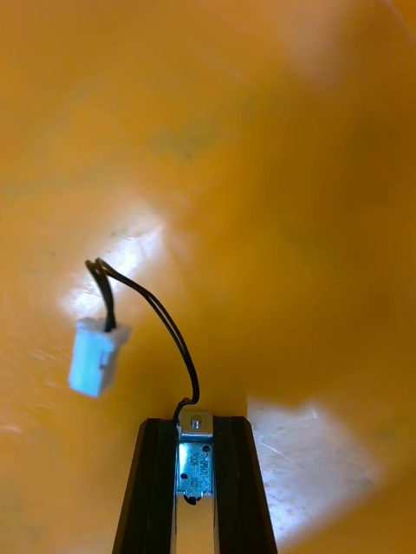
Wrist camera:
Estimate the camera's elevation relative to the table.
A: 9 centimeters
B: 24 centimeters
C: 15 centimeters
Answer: A
